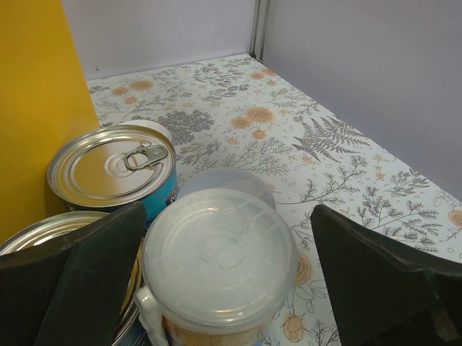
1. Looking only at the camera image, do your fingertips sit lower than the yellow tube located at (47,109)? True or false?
True.
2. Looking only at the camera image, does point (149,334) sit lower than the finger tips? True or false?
True.
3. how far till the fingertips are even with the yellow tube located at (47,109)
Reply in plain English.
The axial distance from the jaws to the yellow tube located at (47,109) is 7.3 cm.
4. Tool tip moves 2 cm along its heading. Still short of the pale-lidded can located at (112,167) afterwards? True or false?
true
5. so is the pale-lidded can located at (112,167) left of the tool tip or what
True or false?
true
